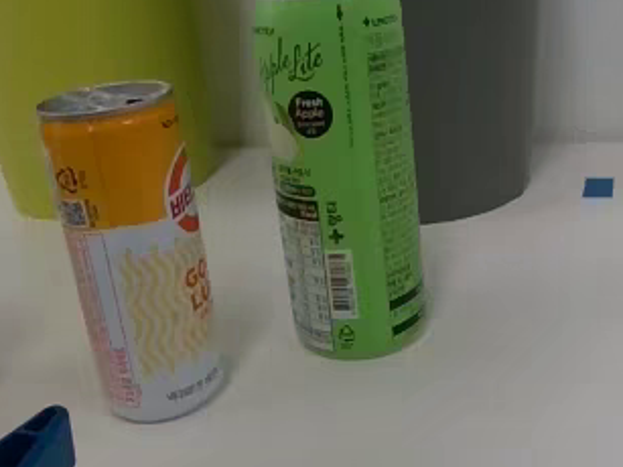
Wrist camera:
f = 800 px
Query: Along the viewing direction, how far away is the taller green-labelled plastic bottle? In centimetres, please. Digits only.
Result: 32.3
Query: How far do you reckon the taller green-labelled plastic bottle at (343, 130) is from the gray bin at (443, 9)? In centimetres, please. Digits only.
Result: 16.1
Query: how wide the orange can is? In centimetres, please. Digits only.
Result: 5.1
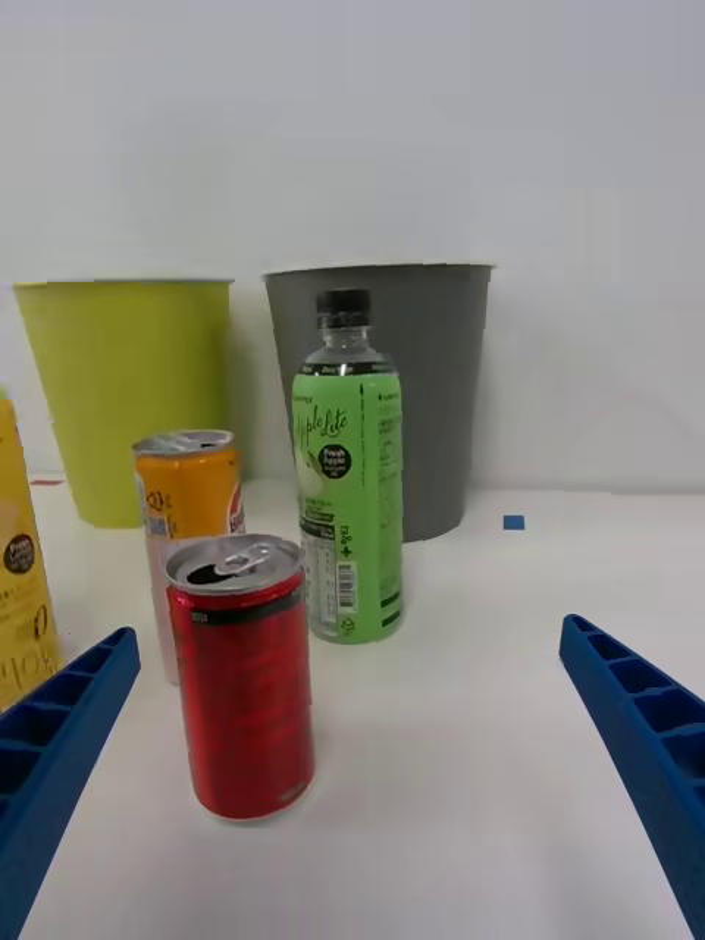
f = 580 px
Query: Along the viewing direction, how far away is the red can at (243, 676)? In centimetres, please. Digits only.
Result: 20.7
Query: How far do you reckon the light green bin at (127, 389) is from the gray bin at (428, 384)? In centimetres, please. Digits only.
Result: 26.6
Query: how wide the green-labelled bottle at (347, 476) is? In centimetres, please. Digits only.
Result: 6.0
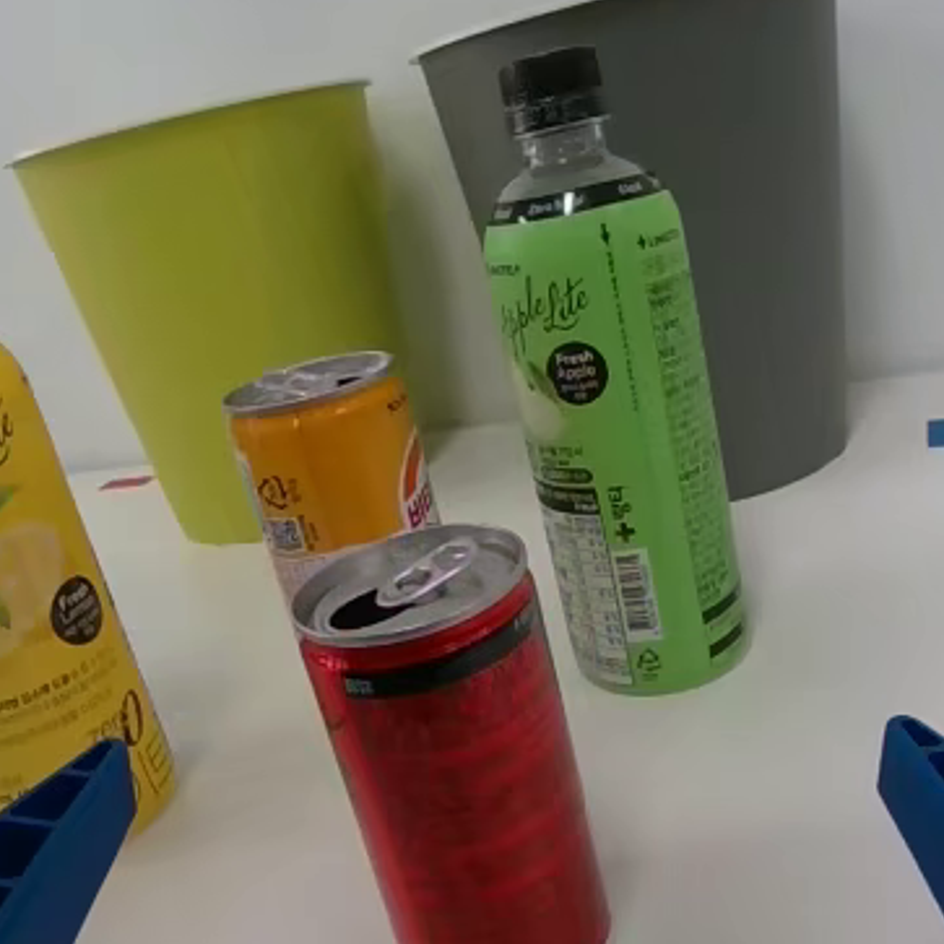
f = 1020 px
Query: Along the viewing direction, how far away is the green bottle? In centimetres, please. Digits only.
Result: 31.2
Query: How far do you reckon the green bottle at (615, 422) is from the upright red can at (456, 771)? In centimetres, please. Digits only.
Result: 13.5
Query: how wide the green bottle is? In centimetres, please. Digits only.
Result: 6.1
